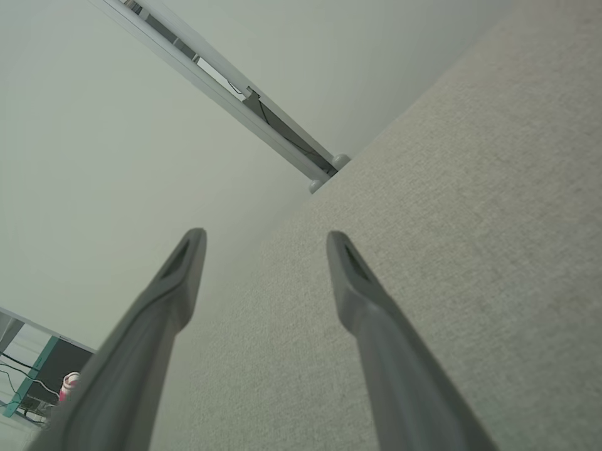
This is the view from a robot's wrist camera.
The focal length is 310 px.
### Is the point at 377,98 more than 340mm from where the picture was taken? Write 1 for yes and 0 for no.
1

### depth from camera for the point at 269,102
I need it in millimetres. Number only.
664

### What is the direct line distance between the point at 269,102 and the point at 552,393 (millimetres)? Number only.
653

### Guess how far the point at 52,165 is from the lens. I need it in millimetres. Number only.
680

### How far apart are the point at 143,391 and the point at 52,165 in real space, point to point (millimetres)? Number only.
863

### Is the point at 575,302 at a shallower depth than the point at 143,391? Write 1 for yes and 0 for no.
0

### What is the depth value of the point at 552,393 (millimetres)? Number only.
132

